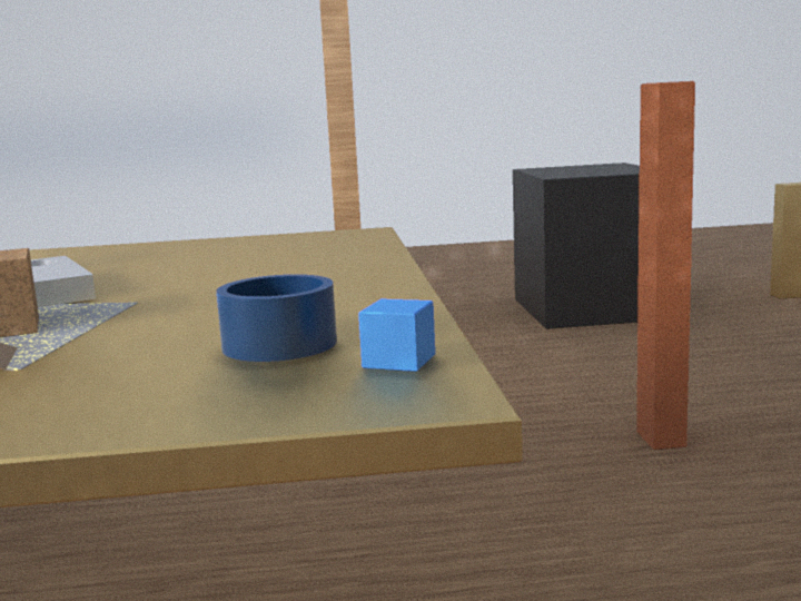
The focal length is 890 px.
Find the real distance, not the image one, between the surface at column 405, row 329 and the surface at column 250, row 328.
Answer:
12.3 cm
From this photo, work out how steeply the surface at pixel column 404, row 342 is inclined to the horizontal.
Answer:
90°
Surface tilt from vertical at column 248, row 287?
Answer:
1°
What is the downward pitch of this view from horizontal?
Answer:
13°
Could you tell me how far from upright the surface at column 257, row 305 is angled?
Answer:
1°
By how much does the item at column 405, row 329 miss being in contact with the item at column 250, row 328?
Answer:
4.5 cm
